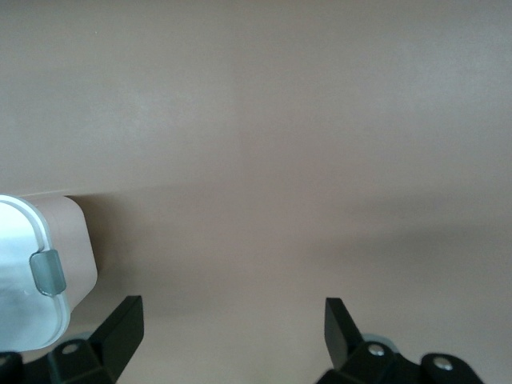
**what's the in-plane offset to the lid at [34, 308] from the tool tip's line
Give it in centimeters. No need to be exact.**
left: 31 cm, then down: 14 cm

**Distance of the lid from the lens? Give it in centimeters. No need to be exact.**
about 44 cm

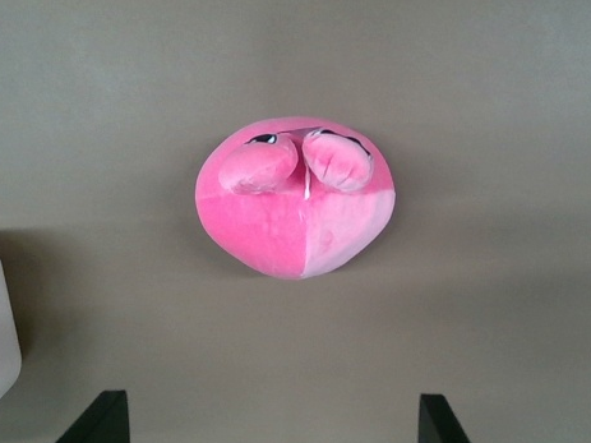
**what's the in-plane offset to the toy from the tool tip's line
Give it in centimeters. No need to be exact.**
right: 0 cm, then up: 6 cm

**Distance of the toy from the lens? Give it in centimeters. No need to be exact.**
about 39 cm

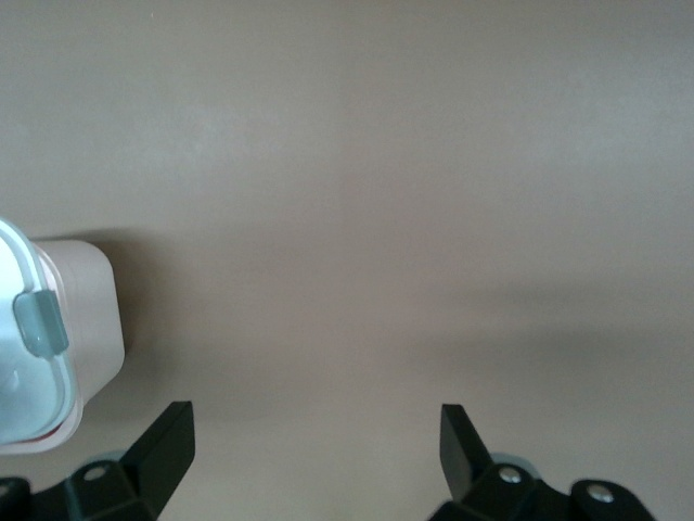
**Distance of the lid from the lens? Give it in centimeters. No need to be exact.**
about 41 cm

